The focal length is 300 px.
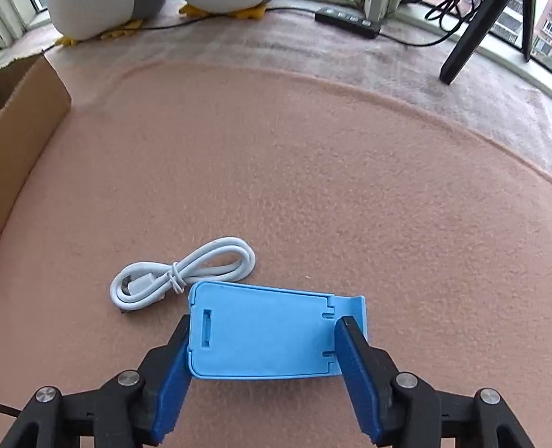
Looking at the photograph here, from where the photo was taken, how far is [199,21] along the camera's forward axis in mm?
270

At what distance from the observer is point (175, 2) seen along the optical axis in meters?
0.30

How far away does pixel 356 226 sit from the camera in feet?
0.53

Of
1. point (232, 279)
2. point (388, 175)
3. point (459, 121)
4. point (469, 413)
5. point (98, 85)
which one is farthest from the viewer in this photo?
point (98, 85)

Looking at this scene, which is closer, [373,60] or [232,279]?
[232,279]

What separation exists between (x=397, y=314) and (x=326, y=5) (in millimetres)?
342

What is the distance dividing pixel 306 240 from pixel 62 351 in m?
0.16

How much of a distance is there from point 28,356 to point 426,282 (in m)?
0.25

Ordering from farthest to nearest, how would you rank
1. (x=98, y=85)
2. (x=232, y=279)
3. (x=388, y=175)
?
1. (x=98, y=85)
2. (x=388, y=175)
3. (x=232, y=279)

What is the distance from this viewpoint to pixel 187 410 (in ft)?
0.40

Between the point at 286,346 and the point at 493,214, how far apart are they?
0.17 meters

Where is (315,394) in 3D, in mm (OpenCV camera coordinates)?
(20, 82, 124)

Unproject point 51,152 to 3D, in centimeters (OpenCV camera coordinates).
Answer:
(-18.9, -6.5, 19.3)

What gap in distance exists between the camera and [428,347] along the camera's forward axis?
13.2cm

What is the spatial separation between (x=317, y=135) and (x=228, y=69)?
102 millimetres

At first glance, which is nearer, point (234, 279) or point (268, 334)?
point (268, 334)

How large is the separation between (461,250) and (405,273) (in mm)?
44

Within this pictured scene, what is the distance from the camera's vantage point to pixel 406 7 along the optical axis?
10.34 inches

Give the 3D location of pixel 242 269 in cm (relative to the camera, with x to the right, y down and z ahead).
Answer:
(-1.7, 2.2, 14.5)

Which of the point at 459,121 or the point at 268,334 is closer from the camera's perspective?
the point at 268,334

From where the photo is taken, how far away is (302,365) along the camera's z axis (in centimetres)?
10.4

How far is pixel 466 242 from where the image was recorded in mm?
157

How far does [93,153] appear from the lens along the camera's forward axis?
0.19 meters
